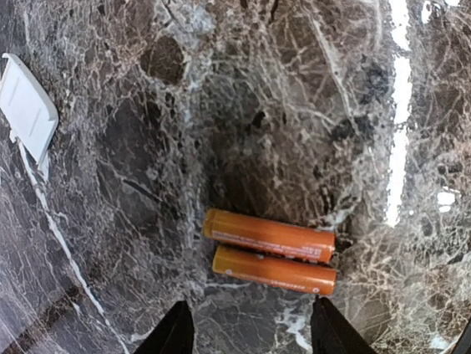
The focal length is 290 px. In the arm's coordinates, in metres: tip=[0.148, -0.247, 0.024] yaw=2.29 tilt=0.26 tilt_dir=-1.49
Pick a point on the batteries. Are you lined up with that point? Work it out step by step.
Batteries: pixel (269, 235)
Where the gripper would land: (260, 288)
Gap right in the picture ≈ 0.005 m
Gap up in the picture ≈ 0.030 m
Picture right, in the arm's axes = (cos(yaw), sin(yaw)) = (cos(2.29), sin(2.29)) = (-0.659, 0.752)
Picture up, in the arm's axes = (-sin(yaw), cos(yaw)) = (-0.752, -0.659)
Move = gap right × picture right + gap up × picture up = 0.005 × (-0.659, 0.752) + 0.030 × (-0.752, -0.659) = (-0.026, -0.016) m
New position = tip + move = (0.148, -0.247) + (-0.026, -0.016) = (0.122, -0.263) m
Distance to move = √((-0.026)² + (-0.016)²) = 0.031 m
Lined up (within 0.02 m)? 0.031 ≥ 0.02, so no
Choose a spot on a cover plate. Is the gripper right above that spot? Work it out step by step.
Cover plate: pixel (26, 108)
Where the gripper would land: (260, 288)
Gap right in the picture ≈ -0.109 m
Gap up in the picture ≈ 0.074 m
Picture right, in the arm's axes = (cos(yaw), sin(yaw)) = (cos(2.29), sin(2.29)) = (-0.659, 0.752)
Picture up, in the arm's axes = (-sin(yaw), cos(yaw)) = (-0.752, -0.659)
Move = gap right × picture right + gap up × picture up = -0.109 × (-0.659, 0.752) + 0.074 × (-0.752, -0.659) = (0.016, -0.131) m
New position = tip + move = (0.148, -0.247) + (0.016, -0.131) = (0.164, -0.378) m
Distance to move = √(0.016² + (-0.131)²) = 0.132 m
Lined up (within 0.02 m)? 0.132 ≥ 0.02, so no
